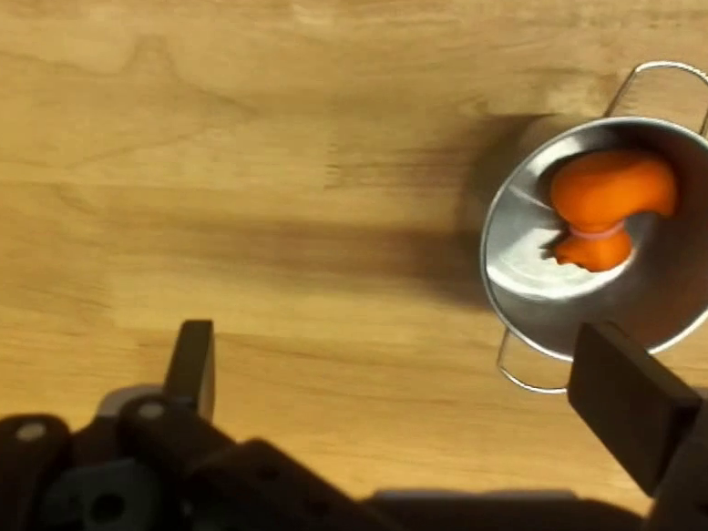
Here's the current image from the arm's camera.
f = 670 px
sensor-to-silver pot at (692, 262) distance (inches)	11
sensor-to-orange rubber duck at (607, 189) distance (inches)	12
sensor-to-pixel (647, 291) distance (inches)	12
sensor-to-pixel (22, 69) distance (inches)	12
